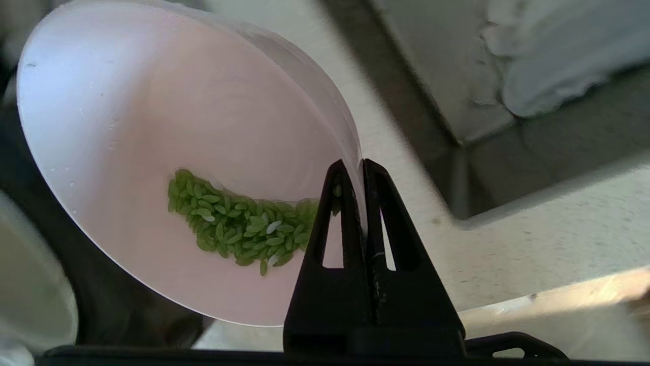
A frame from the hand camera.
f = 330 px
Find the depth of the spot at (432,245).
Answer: I'd say 13.6 in.
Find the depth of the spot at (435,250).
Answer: The depth is 13.6 in.
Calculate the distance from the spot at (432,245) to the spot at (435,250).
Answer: The distance is about 0.3 in.
